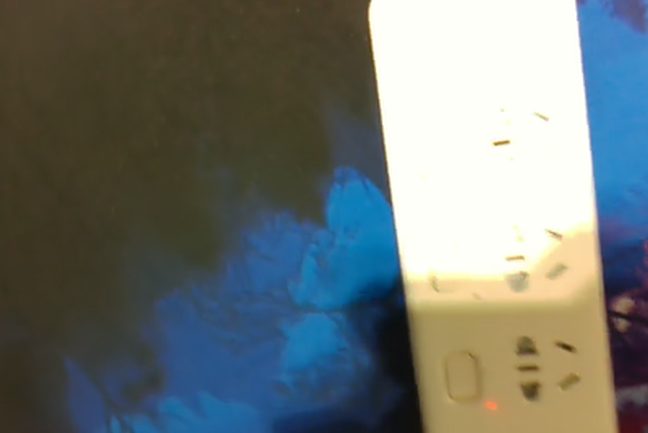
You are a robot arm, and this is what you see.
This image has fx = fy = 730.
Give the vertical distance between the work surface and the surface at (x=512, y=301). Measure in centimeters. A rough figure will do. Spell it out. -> three centimetres
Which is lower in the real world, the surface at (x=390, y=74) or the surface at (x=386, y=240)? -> the surface at (x=386, y=240)
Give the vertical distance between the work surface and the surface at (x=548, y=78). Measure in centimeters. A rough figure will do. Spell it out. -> three centimetres
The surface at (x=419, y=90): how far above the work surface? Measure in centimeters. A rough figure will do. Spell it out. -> three centimetres
